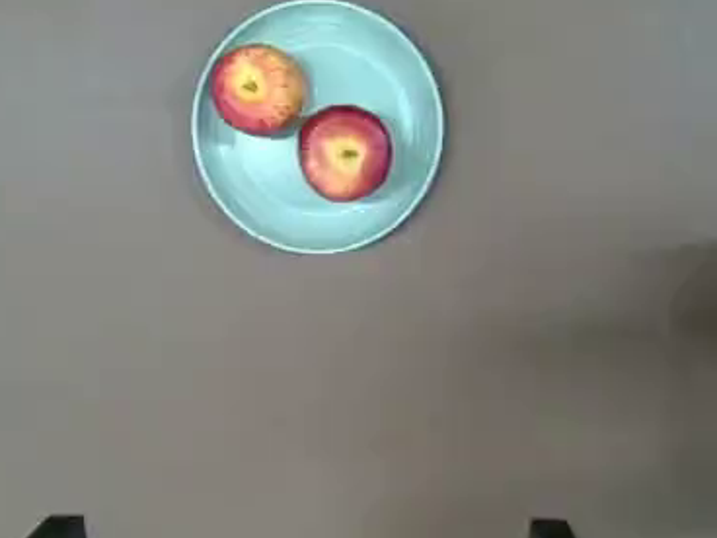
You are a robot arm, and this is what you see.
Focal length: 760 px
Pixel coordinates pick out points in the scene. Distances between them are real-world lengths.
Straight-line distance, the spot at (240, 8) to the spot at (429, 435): 39.2 cm.
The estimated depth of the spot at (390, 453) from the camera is 66.3 cm.
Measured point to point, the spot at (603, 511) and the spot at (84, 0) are 61.9 cm apart.
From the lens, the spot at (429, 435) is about 66.0 cm away.
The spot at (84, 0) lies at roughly 61.4 cm from the camera.
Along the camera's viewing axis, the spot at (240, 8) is 61.2 cm out.
